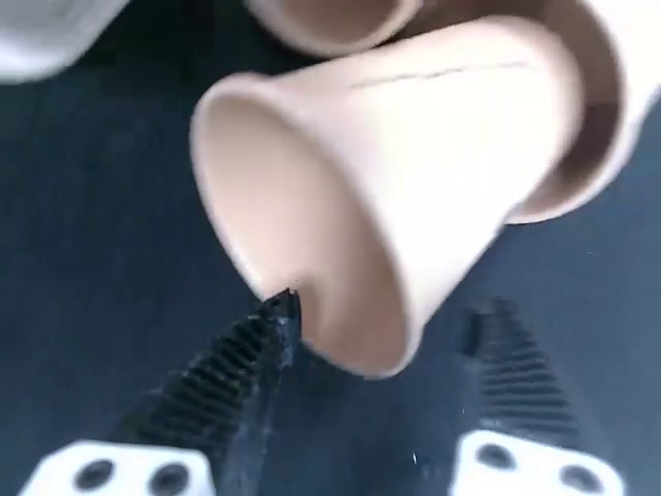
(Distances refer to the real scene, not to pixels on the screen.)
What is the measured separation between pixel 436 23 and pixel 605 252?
0.473 ft

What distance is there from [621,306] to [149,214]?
0.239 meters

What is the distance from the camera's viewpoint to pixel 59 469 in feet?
0.242

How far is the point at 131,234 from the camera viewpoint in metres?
0.205

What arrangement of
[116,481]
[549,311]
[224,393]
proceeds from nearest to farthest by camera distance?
[116,481]
[224,393]
[549,311]

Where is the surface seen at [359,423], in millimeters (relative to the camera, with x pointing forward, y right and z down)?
(193, 14, 75)

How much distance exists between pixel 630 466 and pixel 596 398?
50 mm

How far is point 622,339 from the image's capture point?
24.6 cm

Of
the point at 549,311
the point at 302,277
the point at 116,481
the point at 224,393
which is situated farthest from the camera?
the point at 549,311

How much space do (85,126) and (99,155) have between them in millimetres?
13

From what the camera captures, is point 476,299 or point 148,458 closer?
point 148,458

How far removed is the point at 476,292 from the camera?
0.194 m

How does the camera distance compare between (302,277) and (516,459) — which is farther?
(302,277)

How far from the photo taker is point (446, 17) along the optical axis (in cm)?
17.8

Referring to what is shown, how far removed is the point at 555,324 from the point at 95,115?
8.83 inches

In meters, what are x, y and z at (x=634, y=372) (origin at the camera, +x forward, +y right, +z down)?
(0.252, 0.166, 0.070)

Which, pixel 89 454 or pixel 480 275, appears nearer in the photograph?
pixel 89 454

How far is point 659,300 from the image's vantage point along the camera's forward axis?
0.855 ft

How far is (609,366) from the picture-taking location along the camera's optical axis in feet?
0.796

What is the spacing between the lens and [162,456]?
77 millimetres

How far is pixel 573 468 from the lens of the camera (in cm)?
7.6

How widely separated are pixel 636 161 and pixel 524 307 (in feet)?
0.361

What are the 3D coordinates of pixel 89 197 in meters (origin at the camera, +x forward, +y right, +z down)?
(0.200, -0.100, -0.018)
